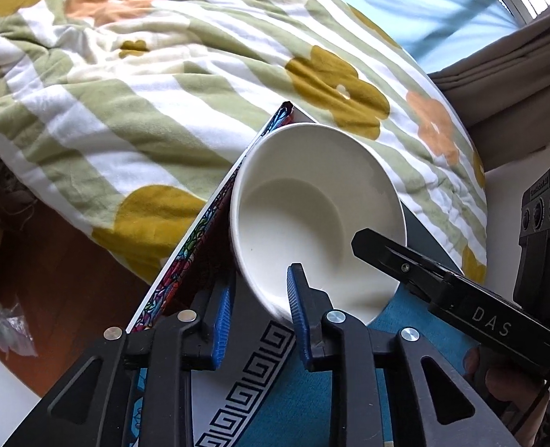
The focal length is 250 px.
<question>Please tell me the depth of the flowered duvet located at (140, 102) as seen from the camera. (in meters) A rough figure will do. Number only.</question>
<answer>0.29</answer>
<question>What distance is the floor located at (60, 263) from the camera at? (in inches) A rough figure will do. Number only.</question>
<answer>24</answer>
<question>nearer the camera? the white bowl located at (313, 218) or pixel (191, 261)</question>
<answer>pixel (191, 261)</answer>
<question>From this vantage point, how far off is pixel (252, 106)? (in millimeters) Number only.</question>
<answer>371</answer>
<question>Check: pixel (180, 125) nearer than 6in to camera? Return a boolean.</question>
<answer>False</answer>
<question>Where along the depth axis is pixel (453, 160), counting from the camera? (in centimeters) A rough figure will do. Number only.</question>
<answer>65</answer>
